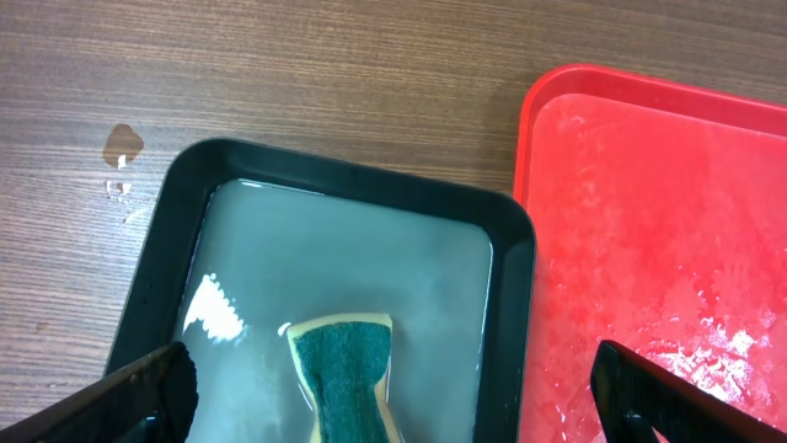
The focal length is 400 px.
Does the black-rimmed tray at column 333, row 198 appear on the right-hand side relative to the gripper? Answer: Nope
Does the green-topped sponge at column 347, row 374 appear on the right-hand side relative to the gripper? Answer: Nope
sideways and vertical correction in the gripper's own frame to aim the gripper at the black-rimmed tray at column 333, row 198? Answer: Move the gripper 0.036 m left and 0.021 m down.
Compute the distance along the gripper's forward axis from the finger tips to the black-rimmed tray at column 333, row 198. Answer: 0.150 m along the approach axis.
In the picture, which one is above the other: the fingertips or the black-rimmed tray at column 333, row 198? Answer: The black-rimmed tray at column 333, row 198 appears above the fingertips in the picture.
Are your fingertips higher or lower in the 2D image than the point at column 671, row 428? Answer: In the 2D image, the fingertips appear higher than the point at column 671, row 428.
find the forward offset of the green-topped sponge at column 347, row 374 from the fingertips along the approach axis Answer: 0.069 m ahead.
